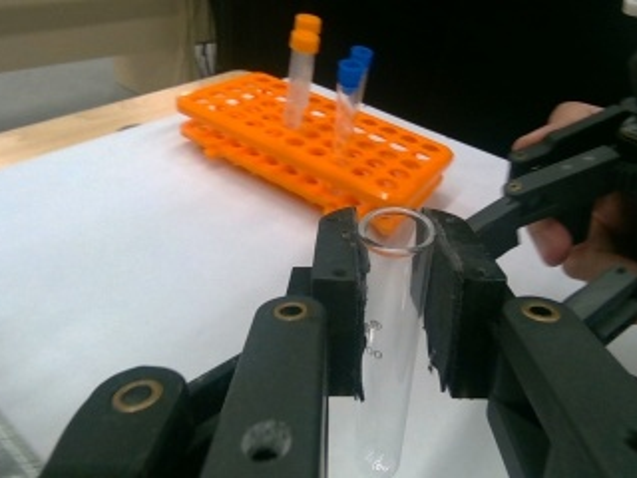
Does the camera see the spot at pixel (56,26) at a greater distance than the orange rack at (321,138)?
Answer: Yep.
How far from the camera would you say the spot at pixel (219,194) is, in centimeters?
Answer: 38.2 cm.
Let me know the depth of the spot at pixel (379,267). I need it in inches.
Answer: 3.6 in.
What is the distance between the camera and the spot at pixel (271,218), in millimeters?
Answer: 364 mm.
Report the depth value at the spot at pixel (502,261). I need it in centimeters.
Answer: 35.3 cm.
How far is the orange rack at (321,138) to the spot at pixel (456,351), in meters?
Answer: 0.322 m.
